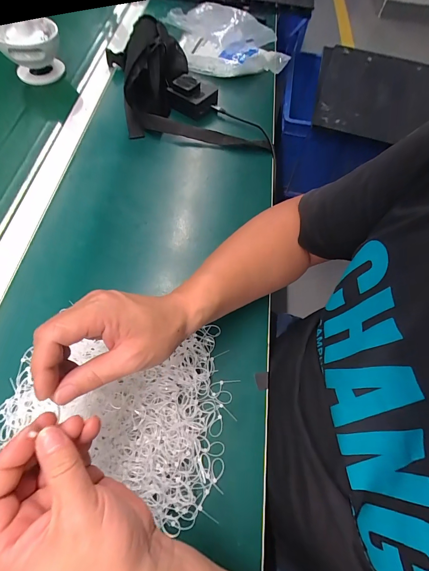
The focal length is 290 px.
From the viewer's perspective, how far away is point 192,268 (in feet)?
1.378

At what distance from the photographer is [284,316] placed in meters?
0.539

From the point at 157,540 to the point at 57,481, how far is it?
0.284 ft

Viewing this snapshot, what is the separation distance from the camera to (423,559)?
0.174 metres

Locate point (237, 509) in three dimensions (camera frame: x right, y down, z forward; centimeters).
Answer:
(2.3, 22.5, 29.5)

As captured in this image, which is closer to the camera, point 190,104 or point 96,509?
point 96,509

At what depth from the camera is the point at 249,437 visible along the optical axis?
12.91 inches

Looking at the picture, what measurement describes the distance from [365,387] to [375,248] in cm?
11.3

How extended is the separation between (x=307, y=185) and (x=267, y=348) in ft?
2.741

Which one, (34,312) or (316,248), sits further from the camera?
(34,312)

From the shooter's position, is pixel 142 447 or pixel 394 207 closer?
pixel 394 207

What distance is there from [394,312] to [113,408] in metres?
0.272

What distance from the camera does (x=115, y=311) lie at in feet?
0.732

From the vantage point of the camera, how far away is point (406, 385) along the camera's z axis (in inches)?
8.10

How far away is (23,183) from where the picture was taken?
1.558 feet

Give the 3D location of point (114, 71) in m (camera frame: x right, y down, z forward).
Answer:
(-0.212, -0.453, 0.621)

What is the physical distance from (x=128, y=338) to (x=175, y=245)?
0.226m

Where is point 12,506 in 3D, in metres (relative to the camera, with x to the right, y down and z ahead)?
(-0.129, 0.141, 0.188)

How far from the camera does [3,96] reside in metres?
0.553

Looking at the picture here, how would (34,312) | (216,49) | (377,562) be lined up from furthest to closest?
(216,49) > (34,312) > (377,562)

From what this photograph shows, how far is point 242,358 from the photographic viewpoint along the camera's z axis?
362 millimetres

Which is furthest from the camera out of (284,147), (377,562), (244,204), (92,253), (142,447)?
(284,147)

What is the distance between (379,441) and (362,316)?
9.6cm
